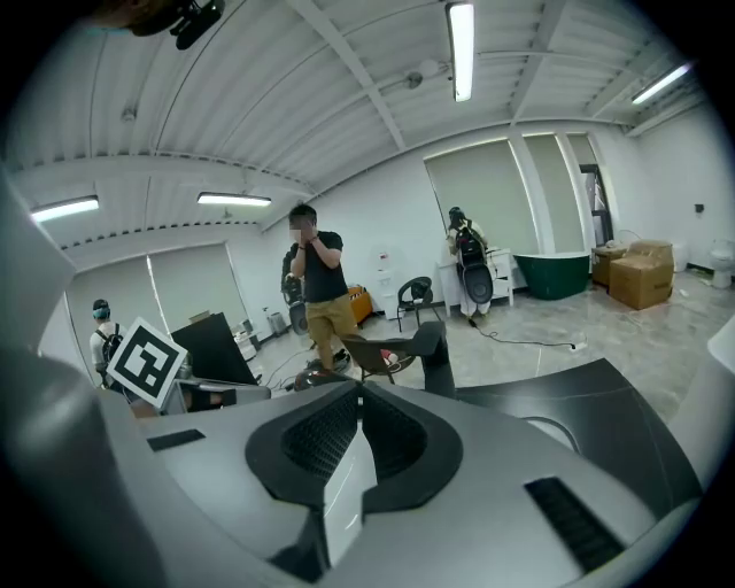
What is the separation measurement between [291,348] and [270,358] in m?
0.39

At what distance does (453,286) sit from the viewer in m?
2.23

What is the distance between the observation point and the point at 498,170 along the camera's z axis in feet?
6.42

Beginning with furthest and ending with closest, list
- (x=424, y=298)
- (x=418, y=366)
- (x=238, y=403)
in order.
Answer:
(x=424, y=298)
(x=418, y=366)
(x=238, y=403)

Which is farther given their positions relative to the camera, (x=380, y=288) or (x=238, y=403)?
(x=380, y=288)

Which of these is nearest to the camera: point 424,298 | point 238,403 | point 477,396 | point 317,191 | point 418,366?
point 238,403

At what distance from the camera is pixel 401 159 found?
2.40 m

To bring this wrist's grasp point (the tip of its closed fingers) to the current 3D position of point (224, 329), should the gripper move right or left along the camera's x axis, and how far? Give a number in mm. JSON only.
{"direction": "left", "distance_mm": 965}

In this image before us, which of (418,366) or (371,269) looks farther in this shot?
(371,269)

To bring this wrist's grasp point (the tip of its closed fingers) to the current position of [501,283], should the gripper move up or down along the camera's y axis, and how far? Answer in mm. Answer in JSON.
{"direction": "up", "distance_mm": 226}

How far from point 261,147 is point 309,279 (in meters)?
1.83

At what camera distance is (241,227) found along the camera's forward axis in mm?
3369

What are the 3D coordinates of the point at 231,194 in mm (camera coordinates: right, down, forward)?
(-1766, -1347, 1788)

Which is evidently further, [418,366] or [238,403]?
[418,366]

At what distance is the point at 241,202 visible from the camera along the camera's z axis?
6.598 feet

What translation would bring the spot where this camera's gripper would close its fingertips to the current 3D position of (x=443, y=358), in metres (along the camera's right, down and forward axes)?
(0.132, 0.046, 0.145)

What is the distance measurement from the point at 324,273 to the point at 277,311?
10.759 ft

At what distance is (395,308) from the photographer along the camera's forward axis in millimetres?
2800

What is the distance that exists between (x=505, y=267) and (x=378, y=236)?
78.85 inches

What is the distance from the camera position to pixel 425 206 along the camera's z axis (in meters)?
2.50

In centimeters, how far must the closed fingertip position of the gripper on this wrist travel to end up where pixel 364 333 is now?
256.5

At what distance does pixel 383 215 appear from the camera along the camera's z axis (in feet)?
9.08

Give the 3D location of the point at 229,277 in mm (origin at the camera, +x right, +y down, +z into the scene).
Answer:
(-2915, -402, 3199)

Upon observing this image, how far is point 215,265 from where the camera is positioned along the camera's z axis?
9.676 feet

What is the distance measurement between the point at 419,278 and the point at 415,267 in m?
0.59

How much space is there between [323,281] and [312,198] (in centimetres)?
261.1

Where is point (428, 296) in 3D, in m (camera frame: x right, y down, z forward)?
(0.790, 0.012, 2.060)
